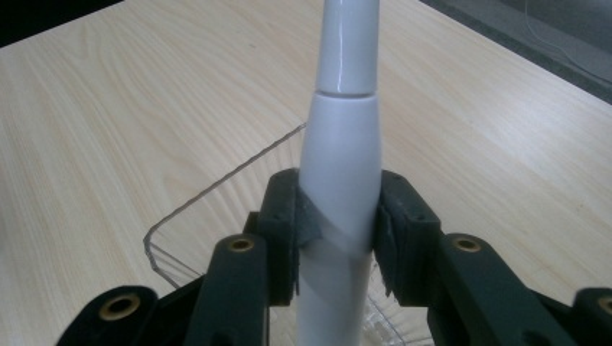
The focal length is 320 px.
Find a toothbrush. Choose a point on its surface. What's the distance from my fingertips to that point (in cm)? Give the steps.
Where the fingertips would meet: at (330, 191), depth ≈ 11.2 cm
Toothbrush: at (341, 150), depth ≈ 8.2 cm
Ahead = object depth - fingertip depth = 8.2 - 11.2 = -3.0 cm
Right of the fingertips ≈ 0.0 cm
Down from the fingertips ≈ -1.2 cm
Straight-line distance = sqrt(ahead^2 + right^2 + down^2) = sqrt((-3.0)^2 + 0.0^2 + (-1.2)^2) = 3.2 cm
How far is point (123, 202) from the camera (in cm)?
25.0
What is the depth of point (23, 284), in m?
0.22
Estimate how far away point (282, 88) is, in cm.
31.0
